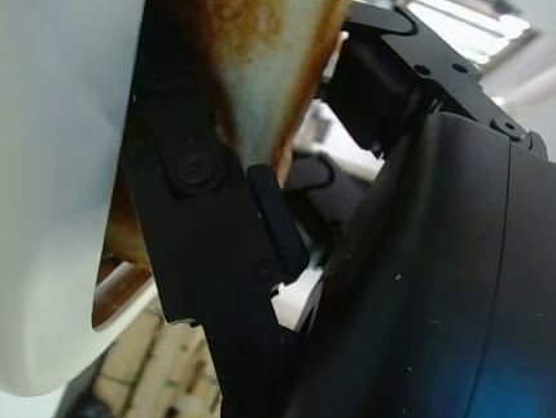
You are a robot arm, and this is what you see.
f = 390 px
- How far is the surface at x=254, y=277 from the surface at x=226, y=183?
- 2 centimetres.
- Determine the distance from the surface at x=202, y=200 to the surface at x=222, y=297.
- 2 centimetres.
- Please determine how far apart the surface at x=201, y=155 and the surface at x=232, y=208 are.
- 1 centimetre.
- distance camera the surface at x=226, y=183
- 8 centimetres.
